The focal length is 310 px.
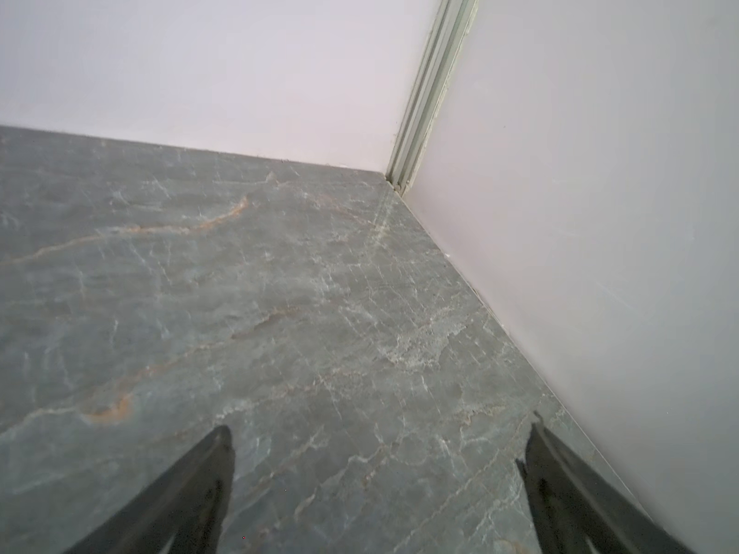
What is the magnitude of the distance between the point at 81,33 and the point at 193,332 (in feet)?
0.98

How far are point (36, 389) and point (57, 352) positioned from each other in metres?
0.02

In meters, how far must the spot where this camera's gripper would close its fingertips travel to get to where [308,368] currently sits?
0.13

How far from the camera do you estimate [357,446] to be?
19.2 cm

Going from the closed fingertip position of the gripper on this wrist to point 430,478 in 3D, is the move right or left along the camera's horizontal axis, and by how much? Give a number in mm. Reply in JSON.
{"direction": "right", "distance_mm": 35}

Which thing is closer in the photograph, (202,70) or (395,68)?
(202,70)

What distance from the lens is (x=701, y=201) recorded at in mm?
229

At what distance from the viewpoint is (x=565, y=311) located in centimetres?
30.9

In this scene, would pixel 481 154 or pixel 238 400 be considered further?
pixel 481 154

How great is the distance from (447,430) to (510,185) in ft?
0.92

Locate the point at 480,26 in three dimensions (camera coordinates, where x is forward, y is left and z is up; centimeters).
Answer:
(40.6, -14.8, 31.3)

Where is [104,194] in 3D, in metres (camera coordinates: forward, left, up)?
(0.278, 0.235, 0.069)

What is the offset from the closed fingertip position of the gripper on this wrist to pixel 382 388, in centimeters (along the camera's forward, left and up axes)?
(13.1, -0.7, -2.6)

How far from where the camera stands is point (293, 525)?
15.6cm

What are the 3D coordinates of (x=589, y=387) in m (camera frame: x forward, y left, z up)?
(0.284, -0.203, -0.095)

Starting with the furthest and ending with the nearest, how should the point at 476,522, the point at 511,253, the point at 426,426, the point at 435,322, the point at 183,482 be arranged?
the point at 511,253, the point at 435,322, the point at 426,426, the point at 476,522, the point at 183,482

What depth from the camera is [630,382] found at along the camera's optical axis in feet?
0.85

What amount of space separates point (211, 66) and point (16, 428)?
0.34 m

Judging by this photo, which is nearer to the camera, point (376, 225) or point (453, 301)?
point (453, 301)

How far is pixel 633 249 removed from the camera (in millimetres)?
264

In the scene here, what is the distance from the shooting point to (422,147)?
19.15 inches

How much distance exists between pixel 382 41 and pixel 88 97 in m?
0.32

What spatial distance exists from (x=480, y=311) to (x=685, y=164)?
0.20 metres

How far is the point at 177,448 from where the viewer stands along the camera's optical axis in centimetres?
16.3

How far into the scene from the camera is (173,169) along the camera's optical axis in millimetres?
340

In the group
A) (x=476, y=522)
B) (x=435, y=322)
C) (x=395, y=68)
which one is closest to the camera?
(x=476, y=522)

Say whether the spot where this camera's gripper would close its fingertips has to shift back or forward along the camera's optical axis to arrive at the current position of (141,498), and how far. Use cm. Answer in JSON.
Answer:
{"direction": "back", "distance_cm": 3.1}
